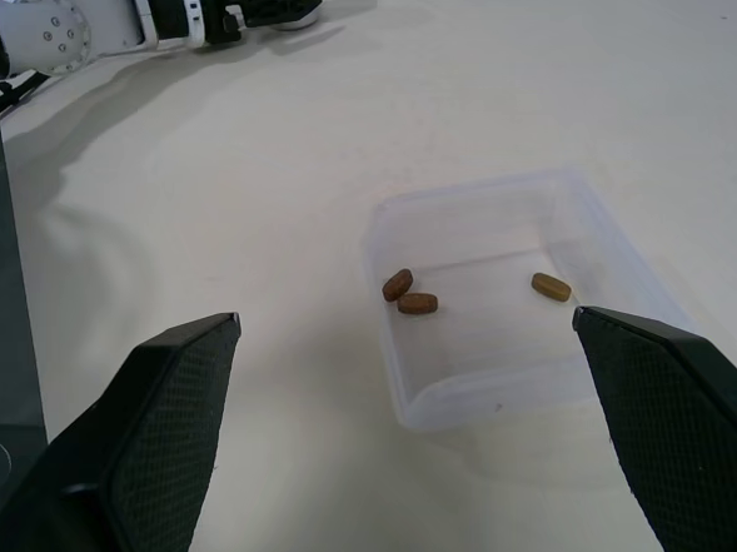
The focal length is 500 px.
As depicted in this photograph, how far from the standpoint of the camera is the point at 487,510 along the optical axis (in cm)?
17.7

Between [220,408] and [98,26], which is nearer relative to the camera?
[220,408]

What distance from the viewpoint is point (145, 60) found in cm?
45.2

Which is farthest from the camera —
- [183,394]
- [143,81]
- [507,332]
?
[143,81]

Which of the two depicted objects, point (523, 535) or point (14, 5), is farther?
point (14, 5)

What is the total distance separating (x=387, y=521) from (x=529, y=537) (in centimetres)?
5.0

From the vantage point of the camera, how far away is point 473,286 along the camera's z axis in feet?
0.834

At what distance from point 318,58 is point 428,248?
24.8cm

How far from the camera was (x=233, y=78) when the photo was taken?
418 millimetres

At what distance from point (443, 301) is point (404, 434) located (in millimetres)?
75

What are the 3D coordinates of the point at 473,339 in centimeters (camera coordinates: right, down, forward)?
(4.9, 2.9, 23.1)

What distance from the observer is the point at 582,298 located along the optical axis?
24.3 cm

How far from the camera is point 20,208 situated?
1.059ft

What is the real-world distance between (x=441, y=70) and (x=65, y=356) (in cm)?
33.6

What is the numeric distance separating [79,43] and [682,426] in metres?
0.428

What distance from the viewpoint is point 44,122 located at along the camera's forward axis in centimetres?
39.1

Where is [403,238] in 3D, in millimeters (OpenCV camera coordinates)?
(19, -21, 279)

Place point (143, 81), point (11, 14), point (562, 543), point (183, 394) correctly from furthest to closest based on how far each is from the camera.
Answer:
point (143, 81), point (11, 14), point (562, 543), point (183, 394)

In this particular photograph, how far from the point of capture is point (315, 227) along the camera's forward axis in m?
0.291

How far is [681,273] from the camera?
246mm

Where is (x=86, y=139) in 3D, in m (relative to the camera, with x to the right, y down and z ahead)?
(-0.211, -0.102, 0.370)

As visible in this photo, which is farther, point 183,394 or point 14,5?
point 14,5

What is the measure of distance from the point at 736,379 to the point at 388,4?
0.521 meters
